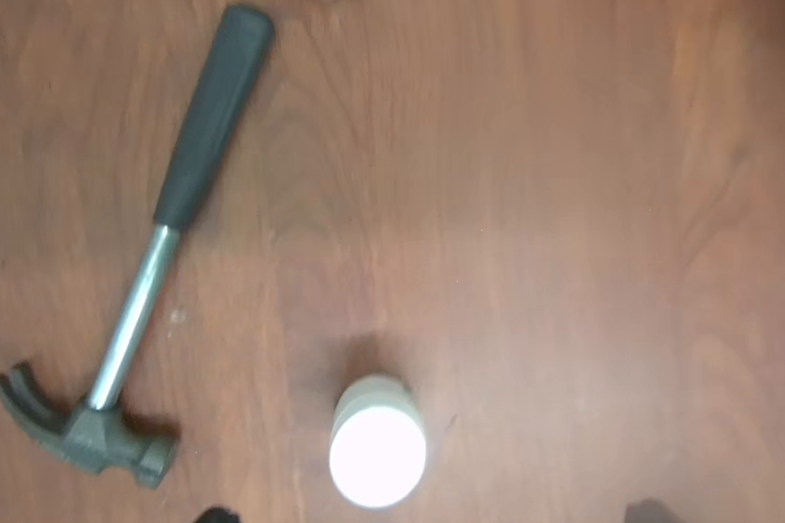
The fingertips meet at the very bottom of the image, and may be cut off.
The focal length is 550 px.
Robot self-check: advance 6 cm in gripper direction; still short of the hammer?
[A] Yes
[B] No
A
How far do I need to slide sideways to line up with the hammer?
[A] right 12.4 cm
[B] left 12.4 cm
B
